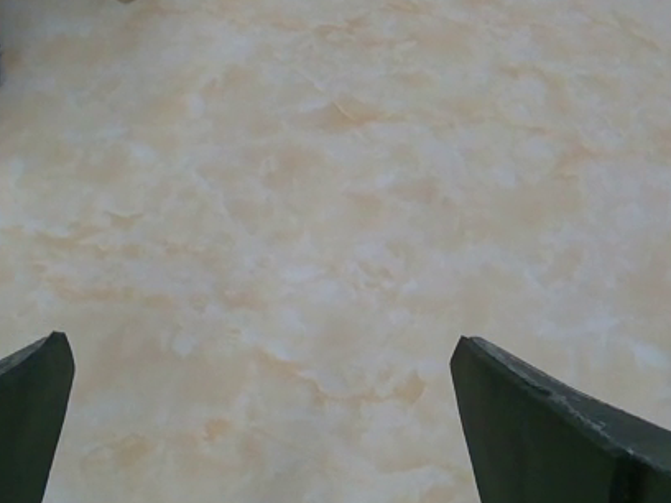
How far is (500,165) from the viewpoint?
45.8cm

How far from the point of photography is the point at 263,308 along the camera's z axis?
393mm

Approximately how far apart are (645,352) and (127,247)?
0.323 metres

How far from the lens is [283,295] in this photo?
1.307ft

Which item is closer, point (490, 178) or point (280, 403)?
point (280, 403)

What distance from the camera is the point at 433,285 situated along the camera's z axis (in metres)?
0.408

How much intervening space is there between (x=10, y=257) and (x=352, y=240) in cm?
22.3

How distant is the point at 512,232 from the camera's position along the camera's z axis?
43.1cm

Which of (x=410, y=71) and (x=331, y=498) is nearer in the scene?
(x=331, y=498)

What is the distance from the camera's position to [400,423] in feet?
1.188

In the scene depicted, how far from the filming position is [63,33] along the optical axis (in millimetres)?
506

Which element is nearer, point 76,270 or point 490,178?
point 76,270

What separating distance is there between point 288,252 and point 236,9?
0.237 m

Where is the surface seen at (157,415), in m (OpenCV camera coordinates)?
(-0.101, 0.093, 0.356)

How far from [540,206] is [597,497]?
0.373 m

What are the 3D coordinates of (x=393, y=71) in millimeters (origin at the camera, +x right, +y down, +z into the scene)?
(44, -137, 500)

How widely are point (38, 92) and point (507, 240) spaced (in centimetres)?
35.8

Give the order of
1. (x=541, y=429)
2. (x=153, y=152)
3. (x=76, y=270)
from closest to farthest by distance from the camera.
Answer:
(x=541, y=429) → (x=76, y=270) → (x=153, y=152)

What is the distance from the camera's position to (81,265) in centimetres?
40.1

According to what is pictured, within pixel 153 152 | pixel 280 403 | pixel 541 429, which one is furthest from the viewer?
pixel 153 152

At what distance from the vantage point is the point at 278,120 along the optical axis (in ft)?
1.541

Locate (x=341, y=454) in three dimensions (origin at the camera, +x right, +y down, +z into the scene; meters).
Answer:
(0.003, 0.111, 0.352)

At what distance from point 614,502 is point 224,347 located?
0.312 metres
